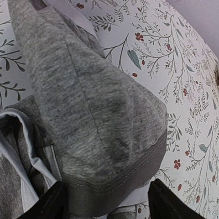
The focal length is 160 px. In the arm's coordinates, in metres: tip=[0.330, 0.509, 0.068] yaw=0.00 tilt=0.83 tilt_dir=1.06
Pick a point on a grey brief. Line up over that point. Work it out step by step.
Grey brief: at (95, 118)
Going straight down, the gripper lands at: (107, 187)
Gap right in the picture ≈ -0.015 m
Gap up in the picture ≈ 0.043 m
Picture right, in the arm's axes = (cos(yaw), sin(yaw)) = (cos(0.00), sin(0.00)) = (1.000, 0.000)
Picture up, in the arm's axes = (-sin(yaw), cos(yaw)) = (0.000, 1.000)
Move = gap right * picture right + gap up * picture up = -0.015 * (1.000, 0.000) + 0.043 * (0.000, 1.000) = (-0.015, 0.043) m
Target = tip + move = (0.330, 0.509) + (-0.015, 0.043) = (0.315, 0.552) m
Distance to move = sqrt((-0.015)^2 + 0.043^2) = 0.046 m
Lined up before the move (within 0.02 m)? 0.046 >= 0.02, so no
